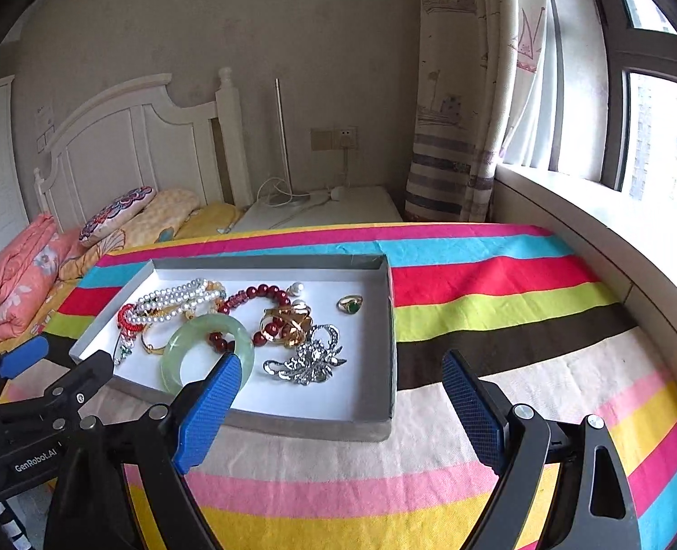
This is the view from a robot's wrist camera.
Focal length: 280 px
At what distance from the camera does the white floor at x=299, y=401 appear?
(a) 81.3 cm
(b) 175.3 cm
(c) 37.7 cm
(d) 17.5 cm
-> d
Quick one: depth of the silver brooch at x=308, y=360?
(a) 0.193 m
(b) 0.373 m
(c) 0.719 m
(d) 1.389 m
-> a
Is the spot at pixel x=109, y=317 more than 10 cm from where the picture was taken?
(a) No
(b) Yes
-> b
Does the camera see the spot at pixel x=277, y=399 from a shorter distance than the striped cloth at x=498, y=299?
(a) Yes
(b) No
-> a
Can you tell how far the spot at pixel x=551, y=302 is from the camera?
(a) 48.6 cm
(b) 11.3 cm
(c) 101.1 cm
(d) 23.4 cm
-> d
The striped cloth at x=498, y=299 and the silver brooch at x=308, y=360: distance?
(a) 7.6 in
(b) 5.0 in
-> a
